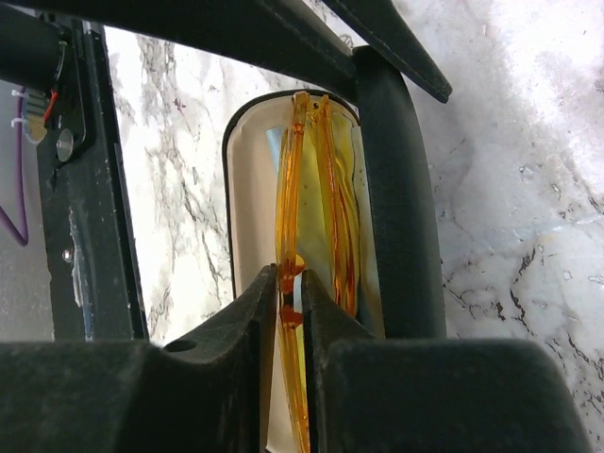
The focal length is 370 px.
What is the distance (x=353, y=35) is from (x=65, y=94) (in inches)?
11.67

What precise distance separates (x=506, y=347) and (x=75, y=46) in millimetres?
423

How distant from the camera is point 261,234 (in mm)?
158

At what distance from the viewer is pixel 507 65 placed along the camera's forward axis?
0.141 metres

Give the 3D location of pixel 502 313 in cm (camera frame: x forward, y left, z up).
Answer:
(13.9, -7.5, -3.2)

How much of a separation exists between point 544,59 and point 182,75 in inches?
8.48

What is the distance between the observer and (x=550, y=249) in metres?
0.131

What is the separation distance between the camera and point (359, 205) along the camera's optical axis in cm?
14.2

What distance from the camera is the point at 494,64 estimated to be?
144mm

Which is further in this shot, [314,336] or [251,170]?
[251,170]

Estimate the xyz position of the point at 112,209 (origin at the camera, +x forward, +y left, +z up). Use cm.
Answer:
(30.2, 15.8, 1.7)

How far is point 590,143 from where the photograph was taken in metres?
0.126

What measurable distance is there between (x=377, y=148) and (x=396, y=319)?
41mm

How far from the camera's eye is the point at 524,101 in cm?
13.7

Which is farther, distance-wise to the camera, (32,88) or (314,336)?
(32,88)

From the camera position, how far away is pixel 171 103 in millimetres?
261

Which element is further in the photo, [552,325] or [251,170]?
[251,170]

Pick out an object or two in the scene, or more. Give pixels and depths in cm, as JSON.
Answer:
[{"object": "oval case", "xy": [401, 189], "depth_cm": 9.0}, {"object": "sunglasses", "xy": [326, 208], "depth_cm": 14.3}]
